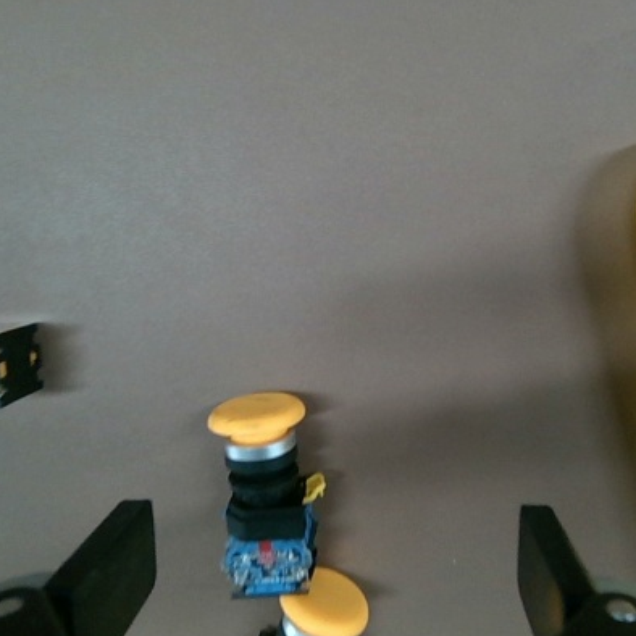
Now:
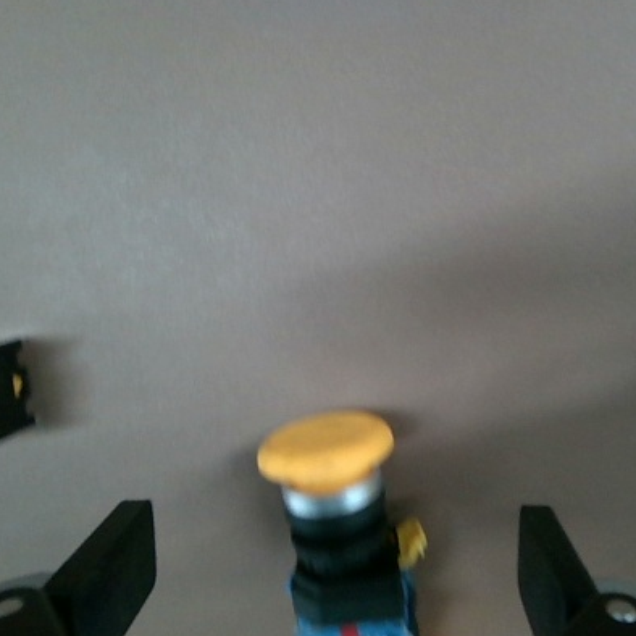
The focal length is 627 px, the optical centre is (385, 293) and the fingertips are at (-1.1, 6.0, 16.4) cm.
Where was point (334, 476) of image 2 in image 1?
[261, 435]
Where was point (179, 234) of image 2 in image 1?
[161, 256]
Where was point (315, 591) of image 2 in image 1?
[242, 516]
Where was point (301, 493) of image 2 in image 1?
[236, 445]
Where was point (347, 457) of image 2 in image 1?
[271, 422]
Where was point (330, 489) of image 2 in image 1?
[257, 444]
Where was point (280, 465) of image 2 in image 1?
[223, 425]
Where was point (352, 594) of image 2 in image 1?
[269, 519]
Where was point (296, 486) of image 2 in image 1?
[233, 441]
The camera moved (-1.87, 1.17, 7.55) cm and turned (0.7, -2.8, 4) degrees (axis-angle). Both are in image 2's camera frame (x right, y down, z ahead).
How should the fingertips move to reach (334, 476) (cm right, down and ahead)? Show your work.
Match in image 1: (261, 435)
Lens distortion: small
With the camera's turn undone = (261, 435) rotated by (-0.7, 2.8, -4) degrees = (303, 449)
Shift in x = 303 − 334 = -31 px
Pixels from centre = 303 − 385 = -82 px
Depth = (focal length × move right − pixels from centre × move ahead) ÷ shift = (627 × (-1.87) − (-82) × 7.55) ÷ (-31) = (-1172.49 − (-619.1)) ÷ (-31) = -553.39 ÷ (-31) = 17.9 cm
Right of the camera = (x − centre x) × depth ÷ focal length = (334 − 385) × 17.9 ÷ 627 = -1.5 cm
Down from the camera = (y − centre y) × depth ÷ focal length = (476 − 293) × 17.9 ÷ 627 = 5.2 cm
Offset = (right, down, depth) − fingertips = (-1.5, 5.2, 17.9) − (-1.1, 6.0, 16.4) = (-0.4, -0.8, 1.5) cm
Would closing now pinch that exact spot? maybe
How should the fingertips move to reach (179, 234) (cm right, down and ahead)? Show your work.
Match in image 1: (161, 256)
Lens distortion: small
With the camera's turn undone = (161, 256) rotated by (-0.7, 2.8, -4) degrees = (193, 279)
Shift in y = 279 − 234 = 45 px
Pixels from centre = 279 − 293 = -14 px
Depth = (focal length × move down − pixels from centre × move ahead) ÷ shift = (627 × 1.17 − (-14) × 7.55) ÷ 45 = (733.59 − (-105.7)) ÷ 45 = 839.29 ÷ 45 = 18.7 cm
Right of the camera = (x − centre x) × depth ÷ focal length = (179 − 385) × 18.7 ÷ 627 = -6.1 cm
Down from the camera = (y − centre y) × depth ÷ focal length = (234 − 293) × 18.7 ÷ 627 = -1.8 cm
Offset = (right, down, depth) − fingertips = (-6.1, -1.8, 18.7) − (-1.1, 6.0, 16.4) = (-5.0, -7.8, 2.3) cm
Would closing now pinch that exact spot? no
